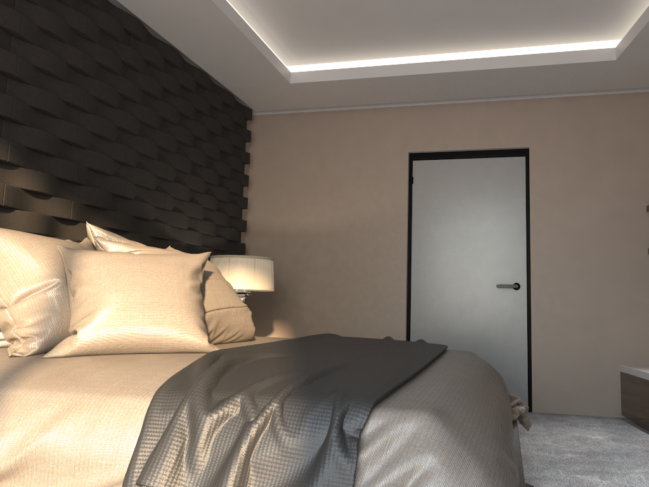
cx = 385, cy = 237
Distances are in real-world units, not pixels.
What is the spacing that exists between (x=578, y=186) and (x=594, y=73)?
2.83 feet

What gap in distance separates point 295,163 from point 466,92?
1614 mm

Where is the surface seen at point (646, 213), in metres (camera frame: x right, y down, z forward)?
(2.00, -0.19, 4.27)

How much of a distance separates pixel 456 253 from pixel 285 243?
149 centimetres

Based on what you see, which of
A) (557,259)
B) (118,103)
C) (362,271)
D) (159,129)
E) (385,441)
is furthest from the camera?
(362,271)

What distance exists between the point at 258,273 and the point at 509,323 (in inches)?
79.6

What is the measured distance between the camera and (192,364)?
59.5 inches

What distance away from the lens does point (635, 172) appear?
433 centimetres

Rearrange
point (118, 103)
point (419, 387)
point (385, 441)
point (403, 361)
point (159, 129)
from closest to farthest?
point (385, 441) < point (419, 387) < point (403, 361) < point (118, 103) < point (159, 129)

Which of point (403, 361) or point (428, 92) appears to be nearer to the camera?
point (403, 361)

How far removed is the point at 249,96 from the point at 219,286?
2725 millimetres

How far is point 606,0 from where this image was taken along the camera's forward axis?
3434 millimetres

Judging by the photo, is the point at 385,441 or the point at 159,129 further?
the point at 159,129

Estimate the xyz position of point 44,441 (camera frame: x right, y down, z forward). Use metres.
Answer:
(-0.82, 0.49, 1.34)

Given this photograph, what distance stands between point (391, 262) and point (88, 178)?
7.87ft

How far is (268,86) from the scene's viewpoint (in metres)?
4.43

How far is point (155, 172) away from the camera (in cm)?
359

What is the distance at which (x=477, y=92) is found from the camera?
4.46 metres

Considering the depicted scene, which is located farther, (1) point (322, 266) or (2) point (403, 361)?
(1) point (322, 266)

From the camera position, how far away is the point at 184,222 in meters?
3.87

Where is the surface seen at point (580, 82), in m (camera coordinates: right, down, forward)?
(1.48, -1.18, 4.23)

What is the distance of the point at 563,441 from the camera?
337 cm

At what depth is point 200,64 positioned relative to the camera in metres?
4.05
